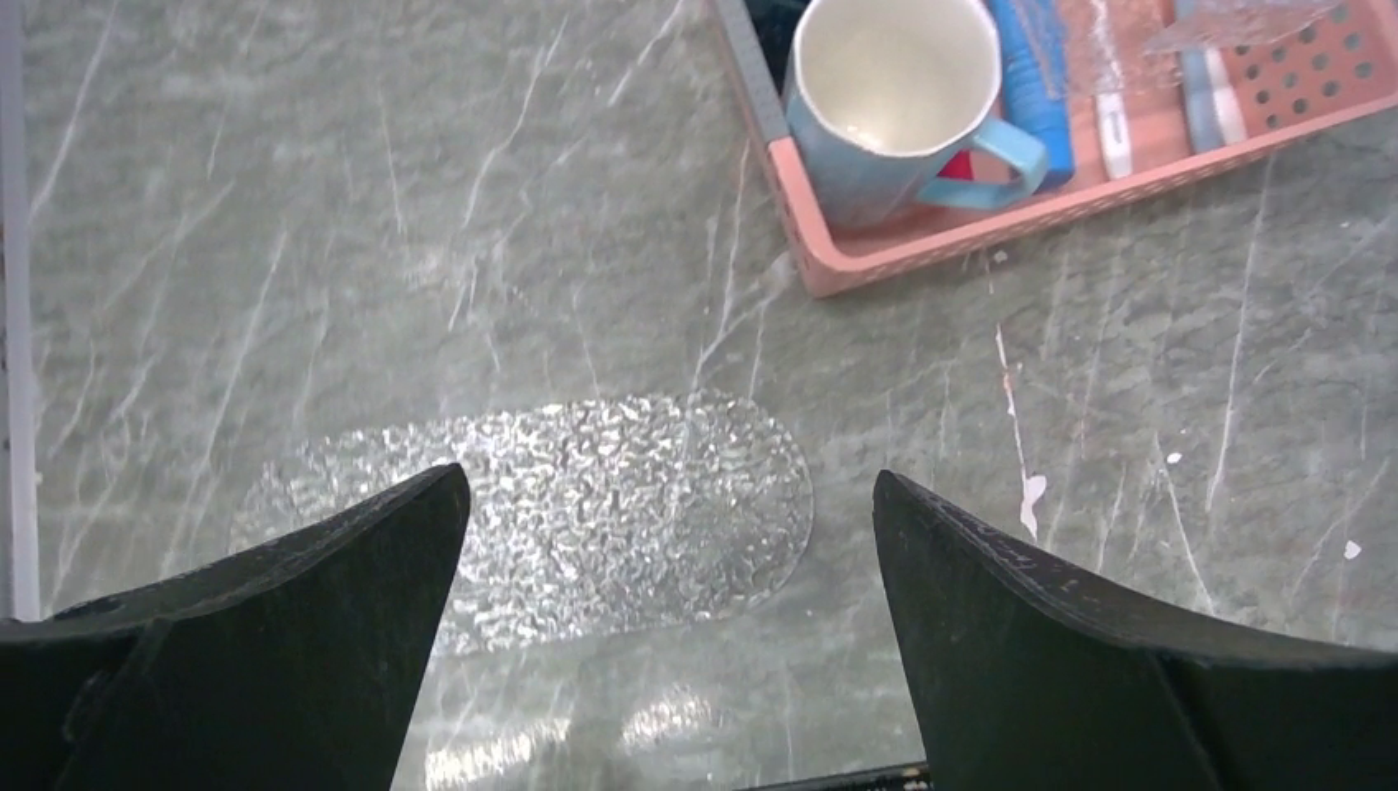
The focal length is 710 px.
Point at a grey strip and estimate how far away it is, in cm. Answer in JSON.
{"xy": [638, 531], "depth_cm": 36.5}
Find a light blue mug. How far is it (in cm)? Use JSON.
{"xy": [891, 91], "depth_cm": 29.3}
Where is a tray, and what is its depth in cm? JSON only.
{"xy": [1313, 81], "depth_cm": 35.2}
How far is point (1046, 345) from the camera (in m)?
0.384
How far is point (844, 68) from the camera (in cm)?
28.9
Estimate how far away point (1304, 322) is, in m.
0.392
